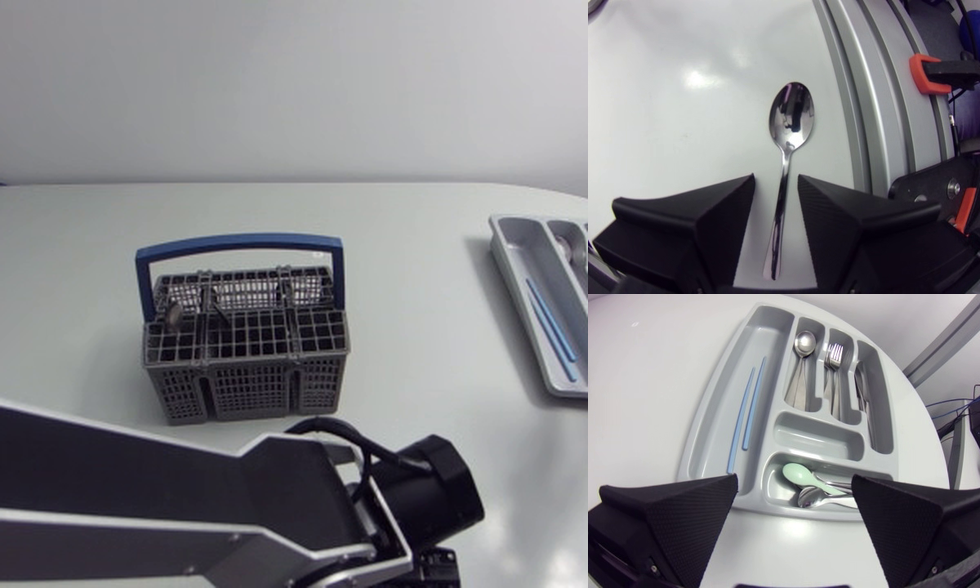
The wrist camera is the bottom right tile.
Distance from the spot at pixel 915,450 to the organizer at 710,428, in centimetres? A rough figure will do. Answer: 40 centimetres
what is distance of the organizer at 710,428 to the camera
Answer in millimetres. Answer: 225 millimetres
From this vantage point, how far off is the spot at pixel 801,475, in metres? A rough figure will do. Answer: 0.22 metres
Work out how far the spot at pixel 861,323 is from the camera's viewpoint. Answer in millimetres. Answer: 533 millimetres
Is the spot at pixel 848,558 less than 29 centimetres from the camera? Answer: yep
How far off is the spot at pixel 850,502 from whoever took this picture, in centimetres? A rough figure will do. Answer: 24 centimetres
